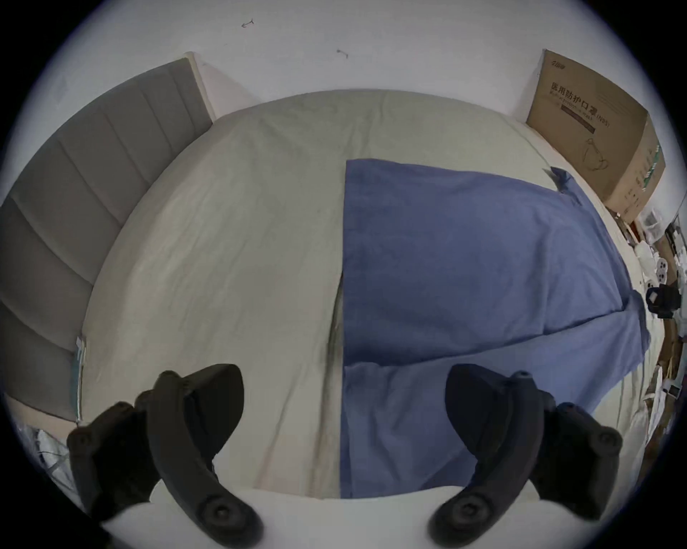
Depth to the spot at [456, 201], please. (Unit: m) 0.223m
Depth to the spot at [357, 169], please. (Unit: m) 0.260m
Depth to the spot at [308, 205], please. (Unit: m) 0.228m
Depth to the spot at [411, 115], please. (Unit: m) 0.386m
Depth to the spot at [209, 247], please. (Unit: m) 0.211m
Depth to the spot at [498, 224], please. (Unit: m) 0.203m
